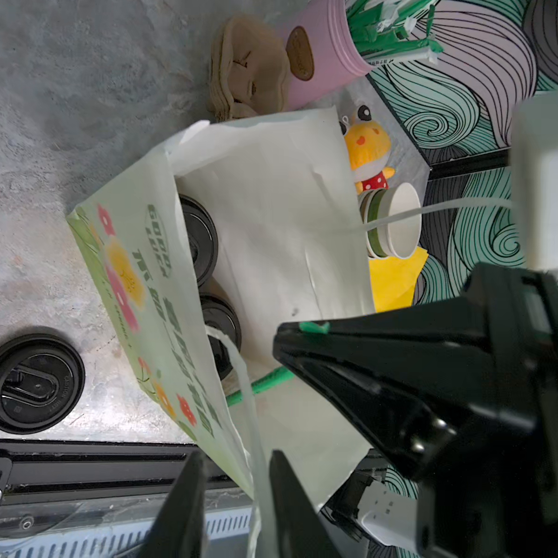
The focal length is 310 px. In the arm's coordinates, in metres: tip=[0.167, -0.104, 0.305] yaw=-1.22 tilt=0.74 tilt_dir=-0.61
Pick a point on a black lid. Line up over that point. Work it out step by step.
Black lid: pixel (34, 373)
Spot straight below the gripper: (63, 322)
Error right in the picture ≈ -0.030 m
Error up in the picture ≈ -0.039 m
Picture right, in the arm's axes = (cos(yaw), sin(yaw)) = (cos(-1.22), sin(-1.22)) = (0.344, -0.939)
Picture up, in the arm's axes = (-sin(yaw), cos(yaw)) = (0.939, 0.344)
Move = error right × picture right + error up × picture up = -0.030 × (0.344, -0.939) + (-0.039) × (0.939, 0.344) = (-0.047, 0.015) m
Target = tip + move = (0.167, -0.104) + (-0.047, 0.015) = (0.120, -0.089) m
Distance to move = √((-0.047)² + 0.015²) = 0.049 m
Lined up to begin with (within 0.02 m)? 0.049 ≥ 0.02, so no
